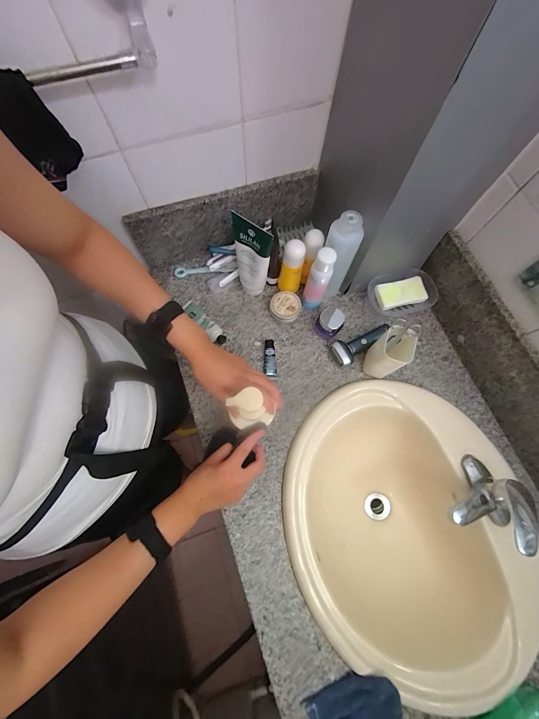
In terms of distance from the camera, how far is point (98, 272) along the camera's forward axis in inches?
14.87

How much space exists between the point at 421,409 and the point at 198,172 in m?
0.631

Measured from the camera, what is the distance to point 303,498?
0.551 metres

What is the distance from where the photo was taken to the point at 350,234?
49.8 centimetres

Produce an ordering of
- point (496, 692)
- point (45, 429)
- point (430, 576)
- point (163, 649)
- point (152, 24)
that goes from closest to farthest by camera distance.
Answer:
point (45, 429) < point (152, 24) < point (496, 692) < point (430, 576) < point (163, 649)

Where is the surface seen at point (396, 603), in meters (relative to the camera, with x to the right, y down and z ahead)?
(0.244, 0.468, 0.550)

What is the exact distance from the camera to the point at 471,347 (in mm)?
603

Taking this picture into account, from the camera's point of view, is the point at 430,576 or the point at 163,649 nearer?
the point at 430,576

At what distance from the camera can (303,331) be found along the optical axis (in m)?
0.645

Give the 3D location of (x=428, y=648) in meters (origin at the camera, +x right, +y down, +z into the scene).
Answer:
(0.270, 0.489, 0.486)

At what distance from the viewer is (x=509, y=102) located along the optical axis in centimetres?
38.6

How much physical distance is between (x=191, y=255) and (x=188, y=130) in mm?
258

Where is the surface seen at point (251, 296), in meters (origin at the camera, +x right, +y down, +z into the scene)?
(-0.042, -0.148, 0.669)

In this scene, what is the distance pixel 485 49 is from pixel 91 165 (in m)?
0.542

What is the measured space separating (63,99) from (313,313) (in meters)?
0.522

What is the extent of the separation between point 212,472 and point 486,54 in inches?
24.65

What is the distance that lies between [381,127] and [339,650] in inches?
33.65

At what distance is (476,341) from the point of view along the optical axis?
1.921 ft

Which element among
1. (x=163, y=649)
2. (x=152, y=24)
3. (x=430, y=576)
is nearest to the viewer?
(x=152, y=24)

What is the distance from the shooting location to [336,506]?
716 mm

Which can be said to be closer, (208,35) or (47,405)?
(47,405)

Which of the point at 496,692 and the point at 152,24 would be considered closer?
the point at 152,24

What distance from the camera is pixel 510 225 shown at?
466mm
